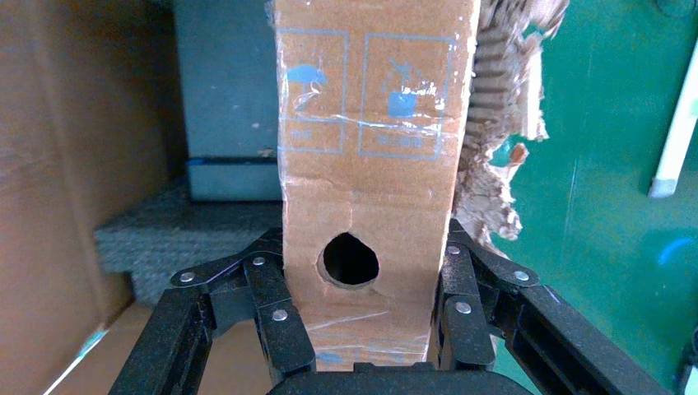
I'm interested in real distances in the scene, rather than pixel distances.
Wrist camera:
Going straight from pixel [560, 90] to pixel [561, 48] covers 4.2 centimeters.
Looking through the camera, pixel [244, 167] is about 36.5 centimeters away.
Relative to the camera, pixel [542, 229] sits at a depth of 44.2 centimeters.
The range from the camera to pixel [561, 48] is 36.7 centimeters.
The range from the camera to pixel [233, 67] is 35.6 centimeters.
